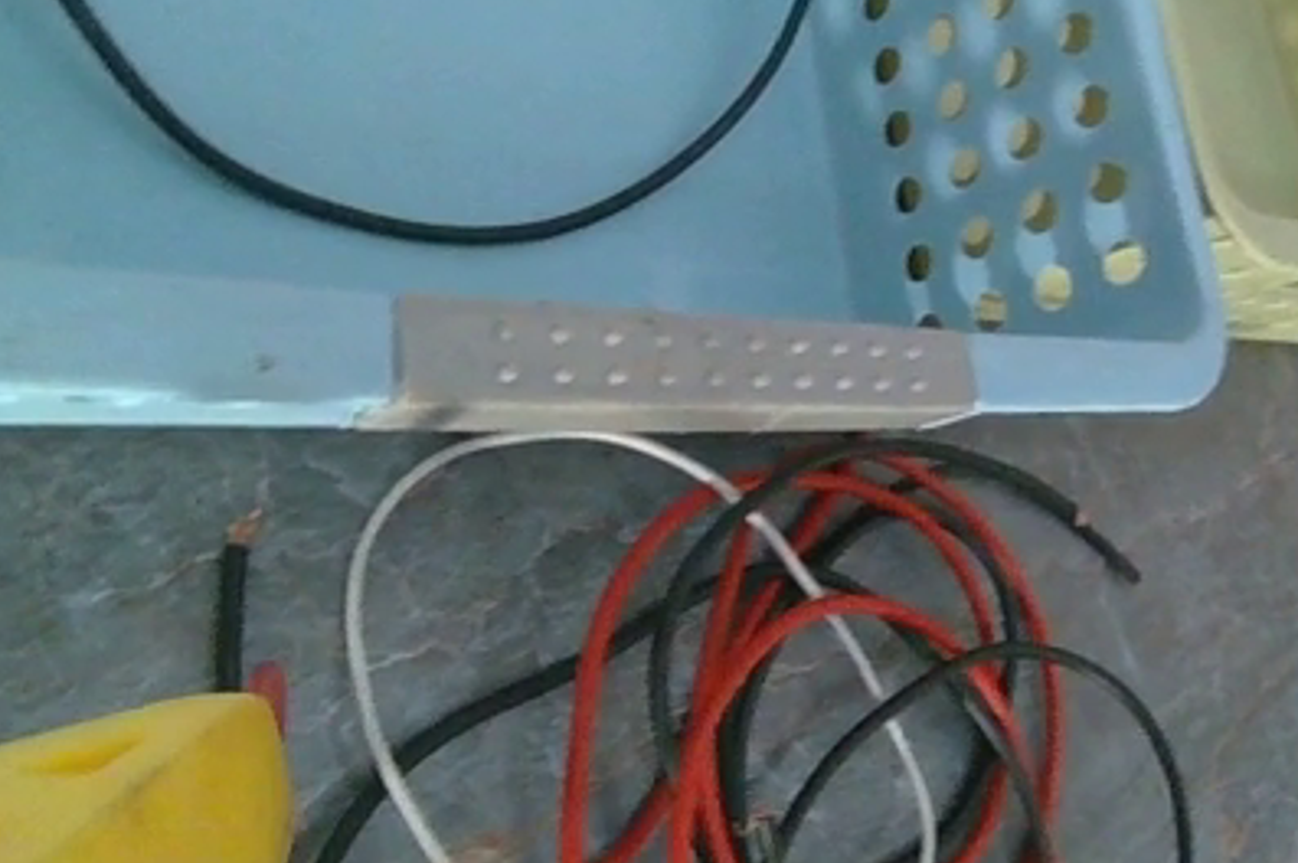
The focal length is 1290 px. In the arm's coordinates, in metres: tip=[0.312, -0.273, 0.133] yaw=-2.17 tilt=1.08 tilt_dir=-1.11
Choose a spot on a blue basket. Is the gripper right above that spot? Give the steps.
Blue basket: pixel (662, 364)
Where the gripper would land: (258, 811)
Gap right in the image ~ 0.007 m
Gap up in the image ~ 0.043 m
Image right, in the arm's axes = (cos(yaw), sin(yaw)) = (cos(-2.17), sin(-2.17)) = (-0.564, -0.826)
Image up, in the arm's axes = (-sin(yaw), cos(yaw)) = (0.826, -0.564)
Move = gap right * image right + gap up * image up = 0.007 * (-0.564, -0.826) + 0.043 * (0.826, -0.564) = (0.032, -0.030) m
New position = tip + move = (0.312, -0.273) + (0.032, -0.030) = (0.344, -0.303) m
Length of the move = sqrt(0.032**2 + (-0.030)**2) = 0.044 m
Lined up (within 0.02 m)? 0.044 >= 0.02, so no
